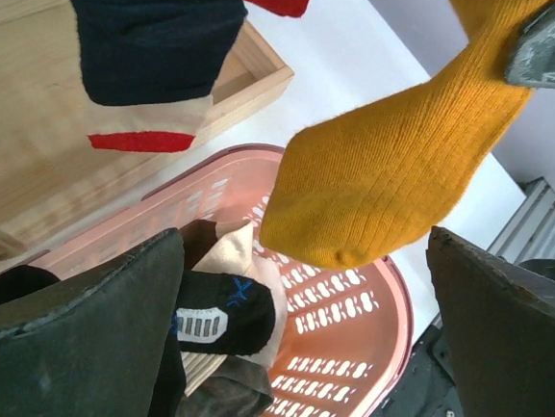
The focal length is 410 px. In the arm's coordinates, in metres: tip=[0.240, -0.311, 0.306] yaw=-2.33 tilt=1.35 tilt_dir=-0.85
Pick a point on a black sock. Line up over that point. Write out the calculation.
Black sock: pixel (226, 310)
Where the gripper would land: (198, 318)
Error right in the picture: about 0.021 m
Error up in the picture: about 0.008 m
Picture right, in the arm's axes = (cos(yaw), sin(yaw)) = (cos(-2.33), sin(-2.33)) = (-0.688, -0.725)
Picture up, in the arm's axes = (-sin(yaw), cos(yaw)) = (0.725, -0.688)
Move = error right * picture right + error up * picture up = 0.021 * (-0.688, -0.725) + 0.008 * (0.725, -0.688) = (-0.009, -0.021) m
Goal = tip + move = (0.240, -0.311) + (-0.009, -0.021) = (0.231, -0.332) m
Length of the move = sqrt((-0.009)^2 + (-0.021)^2) = 0.023 m
Lined up before the move (within 0.02 m)? 0.023 >= 0.02, so no
